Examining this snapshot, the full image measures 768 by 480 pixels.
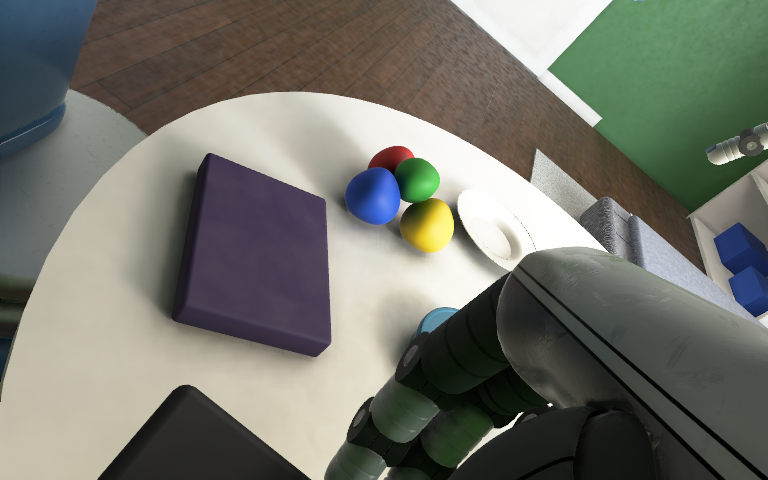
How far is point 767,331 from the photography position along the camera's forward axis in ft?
0.326

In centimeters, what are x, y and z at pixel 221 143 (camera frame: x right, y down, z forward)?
(-21.0, -12.5, 74.4)

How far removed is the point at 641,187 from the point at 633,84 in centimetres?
78.9

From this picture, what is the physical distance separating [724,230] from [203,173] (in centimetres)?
486.0

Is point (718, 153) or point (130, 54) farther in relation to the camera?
point (130, 54)

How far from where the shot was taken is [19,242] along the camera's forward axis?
3.140 feet

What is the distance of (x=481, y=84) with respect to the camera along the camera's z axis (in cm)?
371.0

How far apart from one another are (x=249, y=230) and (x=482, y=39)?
13.486 ft

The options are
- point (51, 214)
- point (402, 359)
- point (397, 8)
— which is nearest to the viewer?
point (402, 359)

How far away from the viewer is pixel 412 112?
2.856 metres

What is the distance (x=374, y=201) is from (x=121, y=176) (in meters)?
0.307

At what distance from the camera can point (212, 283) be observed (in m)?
0.556

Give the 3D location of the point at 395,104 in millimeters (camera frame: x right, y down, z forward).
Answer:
(56, -658, 2800)

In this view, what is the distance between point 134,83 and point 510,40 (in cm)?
332.8

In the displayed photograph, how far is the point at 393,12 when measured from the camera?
3578 mm

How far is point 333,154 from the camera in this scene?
88.0 centimetres

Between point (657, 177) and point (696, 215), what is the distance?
16.74 inches

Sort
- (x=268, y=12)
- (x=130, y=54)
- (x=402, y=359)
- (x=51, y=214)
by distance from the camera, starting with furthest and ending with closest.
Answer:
(x=268, y=12), (x=130, y=54), (x=51, y=214), (x=402, y=359)

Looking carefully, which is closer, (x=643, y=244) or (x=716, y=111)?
(x=643, y=244)

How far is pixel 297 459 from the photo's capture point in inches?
21.01

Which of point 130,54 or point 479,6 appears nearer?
point 130,54

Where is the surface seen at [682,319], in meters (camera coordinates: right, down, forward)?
(0.054, 0.014, 0.104)

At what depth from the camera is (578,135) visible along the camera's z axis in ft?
14.013
